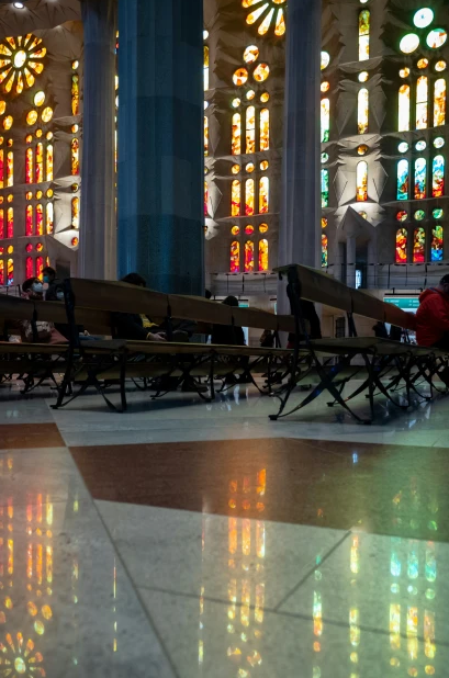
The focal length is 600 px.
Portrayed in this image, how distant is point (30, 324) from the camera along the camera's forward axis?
6387 mm

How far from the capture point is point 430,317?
6.03 metres

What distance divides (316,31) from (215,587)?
61.3 ft

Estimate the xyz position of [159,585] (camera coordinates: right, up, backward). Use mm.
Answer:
(-101, -385, -920)

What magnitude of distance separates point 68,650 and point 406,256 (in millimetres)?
27575

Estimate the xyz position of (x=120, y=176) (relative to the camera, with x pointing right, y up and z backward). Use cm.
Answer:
(-150, 233, -880)

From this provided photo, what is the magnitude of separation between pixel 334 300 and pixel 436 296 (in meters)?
2.59

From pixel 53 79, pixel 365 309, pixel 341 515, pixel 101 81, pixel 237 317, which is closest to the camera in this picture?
pixel 341 515

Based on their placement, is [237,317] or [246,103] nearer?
[237,317]

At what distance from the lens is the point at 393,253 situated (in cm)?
2664

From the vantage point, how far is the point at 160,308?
4.83m

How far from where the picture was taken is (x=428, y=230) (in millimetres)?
26352

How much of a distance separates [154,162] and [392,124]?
71.4ft

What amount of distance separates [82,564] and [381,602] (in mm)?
499

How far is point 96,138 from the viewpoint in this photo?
826 inches

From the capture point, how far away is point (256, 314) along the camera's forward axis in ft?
19.9

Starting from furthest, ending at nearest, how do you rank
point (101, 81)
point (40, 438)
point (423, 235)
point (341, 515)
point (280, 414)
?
point (423, 235), point (101, 81), point (280, 414), point (40, 438), point (341, 515)

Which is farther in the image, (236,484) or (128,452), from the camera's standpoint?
(128,452)

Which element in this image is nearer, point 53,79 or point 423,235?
point 423,235

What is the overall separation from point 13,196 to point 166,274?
28.9 metres

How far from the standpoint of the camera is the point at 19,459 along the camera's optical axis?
2.07m

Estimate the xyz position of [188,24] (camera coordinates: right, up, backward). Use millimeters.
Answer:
(-503, 4391, -8667)

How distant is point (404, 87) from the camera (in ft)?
89.3
